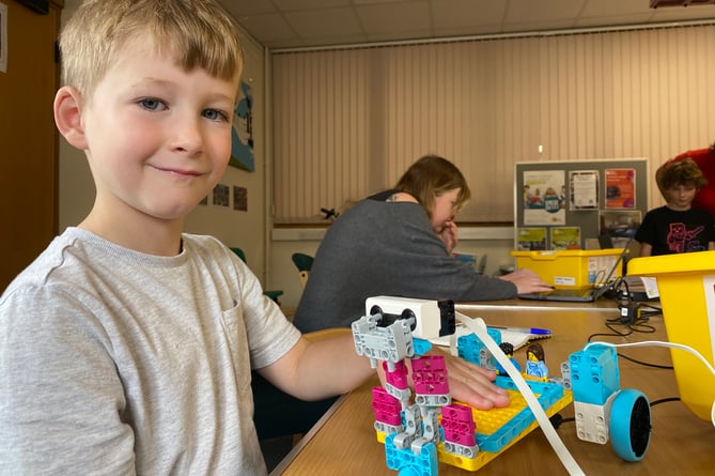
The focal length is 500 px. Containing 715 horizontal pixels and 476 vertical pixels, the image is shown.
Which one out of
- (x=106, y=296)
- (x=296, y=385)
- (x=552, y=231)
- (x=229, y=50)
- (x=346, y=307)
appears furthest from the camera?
(x=552, y=231)

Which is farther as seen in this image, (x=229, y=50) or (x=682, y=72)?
(x=682, y=72)

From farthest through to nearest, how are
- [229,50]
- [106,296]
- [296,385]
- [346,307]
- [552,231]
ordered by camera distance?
[552,231], [346,307], [296,385], [229,50], [106,296]

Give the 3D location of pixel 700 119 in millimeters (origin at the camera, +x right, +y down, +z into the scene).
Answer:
(2599, -899, 3758)

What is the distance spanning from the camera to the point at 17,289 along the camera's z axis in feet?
1.58

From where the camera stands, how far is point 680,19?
3758mm

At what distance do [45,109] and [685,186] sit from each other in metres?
3.36

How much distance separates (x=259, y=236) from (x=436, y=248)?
285cm

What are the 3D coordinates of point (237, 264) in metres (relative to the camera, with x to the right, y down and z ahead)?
(-0.20, 0.05, 0.84)

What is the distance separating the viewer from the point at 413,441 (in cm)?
45

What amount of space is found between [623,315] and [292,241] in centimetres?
334

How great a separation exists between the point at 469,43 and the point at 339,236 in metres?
3.14

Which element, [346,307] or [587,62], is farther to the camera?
[587,62]

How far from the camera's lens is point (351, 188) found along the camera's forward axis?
4223 mm

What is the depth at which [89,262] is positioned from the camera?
574mm

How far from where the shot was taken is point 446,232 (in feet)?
7.55

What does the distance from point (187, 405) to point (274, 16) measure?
11.9 ft

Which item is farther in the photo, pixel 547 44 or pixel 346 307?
pixel 547 44

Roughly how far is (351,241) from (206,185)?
2.91ft

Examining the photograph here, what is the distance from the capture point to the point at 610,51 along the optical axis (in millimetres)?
3885

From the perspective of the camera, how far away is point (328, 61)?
4.27 m

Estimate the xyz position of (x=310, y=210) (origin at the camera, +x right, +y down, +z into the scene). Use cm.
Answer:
(-41, -24, 433)

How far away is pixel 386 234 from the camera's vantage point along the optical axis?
5.08 ft
